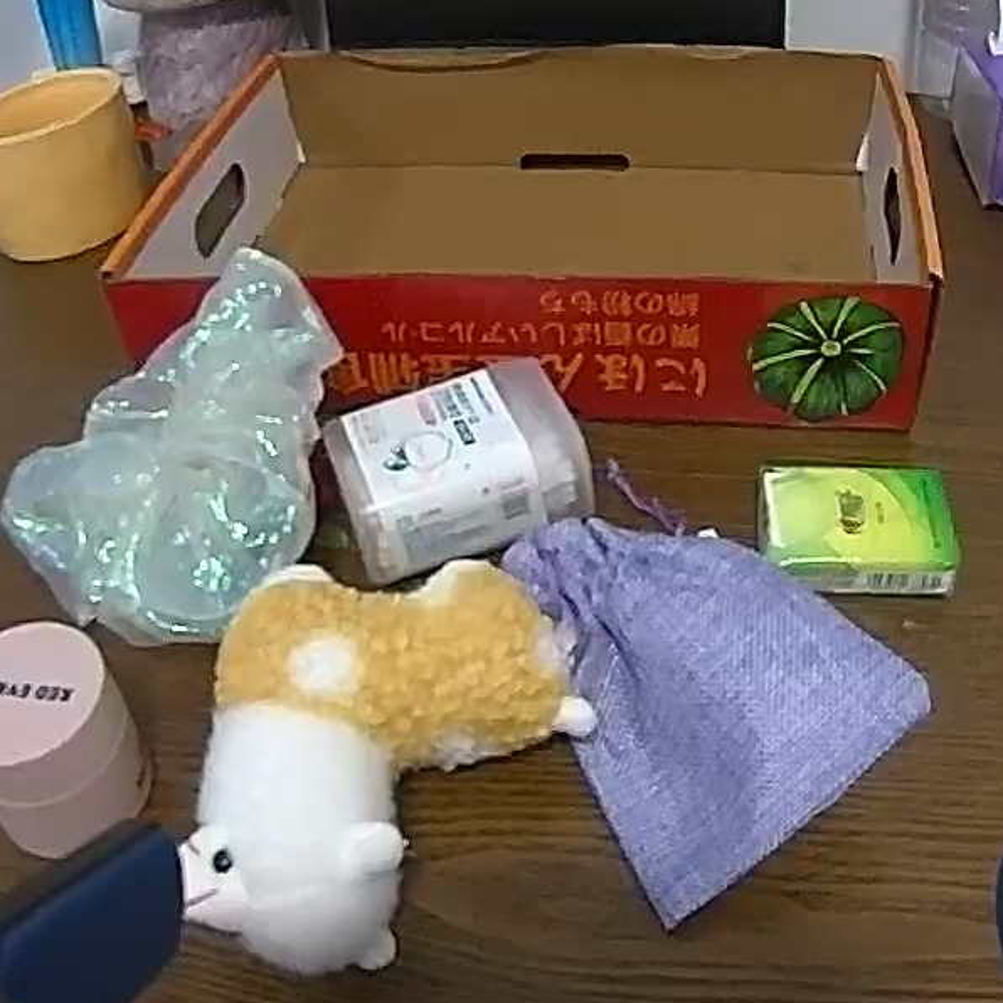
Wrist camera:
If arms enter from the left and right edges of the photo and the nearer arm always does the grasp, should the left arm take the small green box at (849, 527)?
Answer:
no
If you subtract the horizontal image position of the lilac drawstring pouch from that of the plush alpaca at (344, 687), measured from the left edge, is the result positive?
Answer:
no
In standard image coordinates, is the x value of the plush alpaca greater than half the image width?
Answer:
no
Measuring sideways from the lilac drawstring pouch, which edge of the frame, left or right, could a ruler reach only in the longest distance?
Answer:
left
